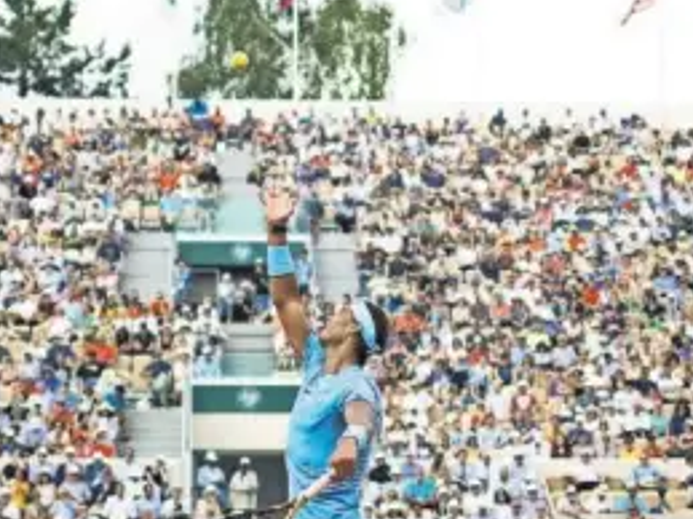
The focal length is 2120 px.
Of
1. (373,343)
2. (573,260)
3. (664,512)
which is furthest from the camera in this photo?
(573,260)

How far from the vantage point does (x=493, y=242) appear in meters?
43.9

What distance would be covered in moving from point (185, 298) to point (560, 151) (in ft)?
36.1

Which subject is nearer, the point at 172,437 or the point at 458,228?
the point at 172,437

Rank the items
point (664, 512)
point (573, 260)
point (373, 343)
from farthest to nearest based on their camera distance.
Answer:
point (573, 260) → point (664, 512) → point (373, 343)

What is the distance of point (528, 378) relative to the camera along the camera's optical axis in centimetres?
3811

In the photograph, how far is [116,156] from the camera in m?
46.9

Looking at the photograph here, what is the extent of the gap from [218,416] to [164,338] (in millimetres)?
2371

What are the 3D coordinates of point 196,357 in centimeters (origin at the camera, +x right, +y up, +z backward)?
(-273, -178, -3869)

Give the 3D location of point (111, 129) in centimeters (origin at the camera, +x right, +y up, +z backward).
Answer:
(-542, 299, -4874)

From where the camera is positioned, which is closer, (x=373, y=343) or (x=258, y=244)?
(x=373, y=343)

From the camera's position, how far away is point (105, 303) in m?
39.9

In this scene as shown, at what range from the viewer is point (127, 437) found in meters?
36.1

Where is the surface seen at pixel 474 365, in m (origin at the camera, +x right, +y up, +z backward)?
(2.31, -1.90, -38.43)

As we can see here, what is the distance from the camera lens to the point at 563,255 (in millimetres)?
43296

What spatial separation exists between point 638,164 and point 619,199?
218cm

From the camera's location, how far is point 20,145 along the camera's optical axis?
155ft

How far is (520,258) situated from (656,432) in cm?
760

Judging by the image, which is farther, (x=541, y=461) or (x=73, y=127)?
(x=73, y=127)

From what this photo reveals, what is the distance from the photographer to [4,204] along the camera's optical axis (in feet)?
146

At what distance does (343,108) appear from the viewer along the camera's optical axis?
2005 inches

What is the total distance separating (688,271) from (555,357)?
16.9ft

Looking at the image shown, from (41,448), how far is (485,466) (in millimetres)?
7239
